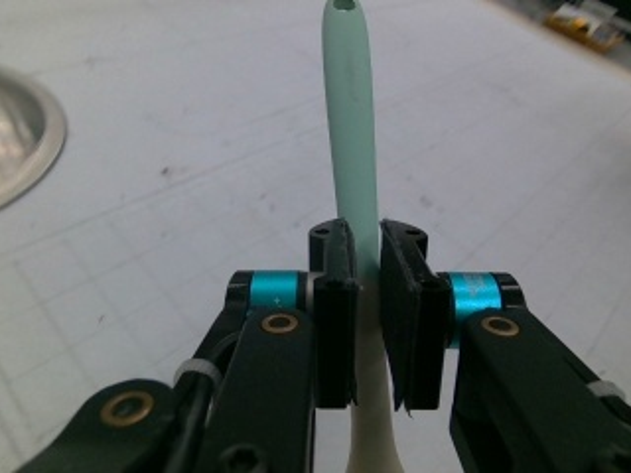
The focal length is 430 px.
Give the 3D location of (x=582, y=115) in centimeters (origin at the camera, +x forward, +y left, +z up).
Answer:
(37.6, -24.0, 10.9)

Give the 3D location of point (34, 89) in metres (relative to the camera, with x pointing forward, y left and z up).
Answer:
(0.247, 0.162, 0.085)

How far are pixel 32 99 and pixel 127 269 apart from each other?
0.133 m

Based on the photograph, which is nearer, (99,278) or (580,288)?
(99,278)

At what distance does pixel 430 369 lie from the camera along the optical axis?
7.7 cm

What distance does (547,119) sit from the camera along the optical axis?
0.356m

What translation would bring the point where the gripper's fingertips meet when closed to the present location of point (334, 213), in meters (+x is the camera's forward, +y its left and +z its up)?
(0.118, 0.002, 0.020)

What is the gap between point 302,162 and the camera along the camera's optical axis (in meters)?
0.255

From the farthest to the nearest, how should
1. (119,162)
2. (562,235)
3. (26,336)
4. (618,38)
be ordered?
1. (618,38)
2. (562,235)
3. (119,162)
4. (26,336)

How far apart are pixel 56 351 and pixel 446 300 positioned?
0.480 feet

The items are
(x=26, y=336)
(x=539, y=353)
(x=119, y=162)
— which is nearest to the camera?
(x=539, y=353)

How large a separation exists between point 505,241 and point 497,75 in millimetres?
224

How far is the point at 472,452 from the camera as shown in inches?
2.69

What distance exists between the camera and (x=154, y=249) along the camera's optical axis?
0.194 meters

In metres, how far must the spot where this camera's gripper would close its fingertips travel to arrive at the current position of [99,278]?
0.121

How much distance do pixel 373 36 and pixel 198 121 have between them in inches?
8.59

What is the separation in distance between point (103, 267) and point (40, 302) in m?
0.026

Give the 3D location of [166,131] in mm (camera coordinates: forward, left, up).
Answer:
(250, 86, 61)

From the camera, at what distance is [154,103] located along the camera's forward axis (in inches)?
10.44

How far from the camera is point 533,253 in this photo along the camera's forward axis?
0.241m

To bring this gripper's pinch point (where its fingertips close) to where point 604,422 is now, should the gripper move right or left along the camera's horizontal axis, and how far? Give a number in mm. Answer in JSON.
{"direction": "right", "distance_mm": 22}

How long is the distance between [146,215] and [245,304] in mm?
143

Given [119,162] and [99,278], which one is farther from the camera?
[119,162]

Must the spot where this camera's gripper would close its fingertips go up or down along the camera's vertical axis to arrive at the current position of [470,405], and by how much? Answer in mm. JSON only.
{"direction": "down", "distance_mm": 21}

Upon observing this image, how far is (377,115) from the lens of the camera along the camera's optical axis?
0.305 metres

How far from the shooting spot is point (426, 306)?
0.245 ft

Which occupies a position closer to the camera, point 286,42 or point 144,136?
point 144,136
